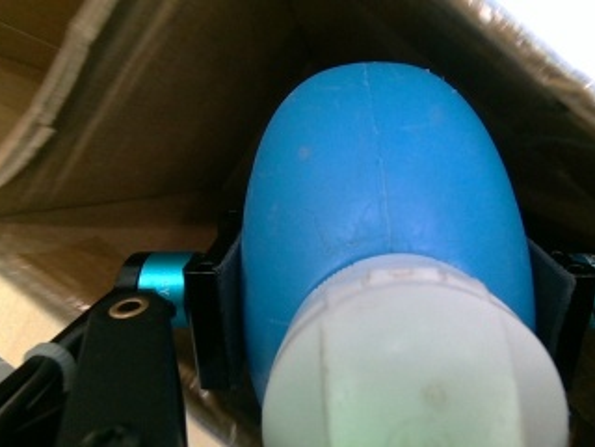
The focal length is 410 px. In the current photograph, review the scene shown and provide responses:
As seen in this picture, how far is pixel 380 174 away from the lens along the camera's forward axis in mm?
80

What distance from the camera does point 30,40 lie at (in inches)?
7.78

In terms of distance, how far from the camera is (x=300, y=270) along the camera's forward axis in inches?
3.12

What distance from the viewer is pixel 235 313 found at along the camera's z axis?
0.090 m

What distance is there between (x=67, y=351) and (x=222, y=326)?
0.027 meters

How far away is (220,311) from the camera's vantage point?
8.3cm

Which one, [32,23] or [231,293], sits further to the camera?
[32,23]

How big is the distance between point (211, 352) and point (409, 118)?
6.6cm

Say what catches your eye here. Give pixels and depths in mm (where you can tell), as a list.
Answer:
- blue bottle (380,196): 78 mm
- box (112,103)
- white cap (417,364): 52 mm

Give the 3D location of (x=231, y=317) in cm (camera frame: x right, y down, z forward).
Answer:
(-1.4, 2.0, 8.7)

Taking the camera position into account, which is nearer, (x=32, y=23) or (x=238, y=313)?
(x=238, y=313)

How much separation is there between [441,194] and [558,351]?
4.0 centimetres

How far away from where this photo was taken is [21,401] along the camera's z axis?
6.7 cm

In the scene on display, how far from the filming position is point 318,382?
2.14 inches

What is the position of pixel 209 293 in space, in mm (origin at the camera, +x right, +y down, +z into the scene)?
(-17, 14, 82)

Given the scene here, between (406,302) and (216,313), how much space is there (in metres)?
0.041

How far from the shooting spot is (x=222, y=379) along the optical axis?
87 millimetres
